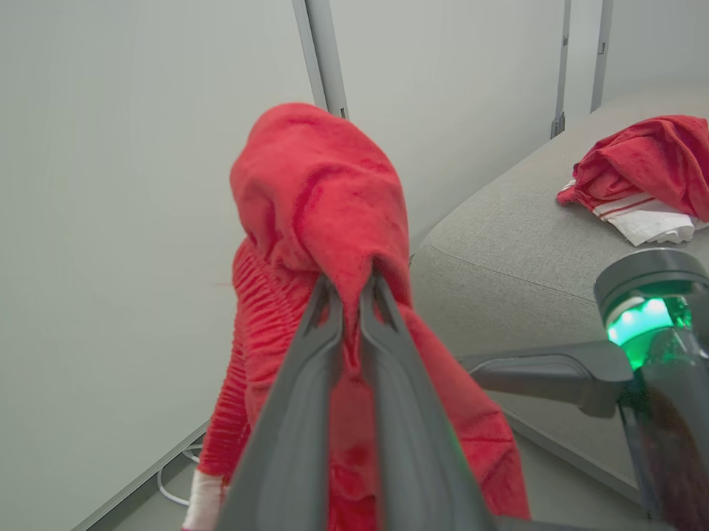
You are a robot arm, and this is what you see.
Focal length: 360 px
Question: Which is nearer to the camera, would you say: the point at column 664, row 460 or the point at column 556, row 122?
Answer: point at column 664, row 460

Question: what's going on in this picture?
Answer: a gripper is holding up a piece of red fabric in front of pale panels, with more red and white cloth lying on a grey padded surface.

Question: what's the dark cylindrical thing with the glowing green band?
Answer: it looks like part of a robot arm with a green light on it.

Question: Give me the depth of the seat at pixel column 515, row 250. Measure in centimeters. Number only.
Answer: 45.6

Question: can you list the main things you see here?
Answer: gripper, red cloths, grey padded surface, pale panels, robot arm part, white cable

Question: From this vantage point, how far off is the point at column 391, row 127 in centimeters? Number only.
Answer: 78.4

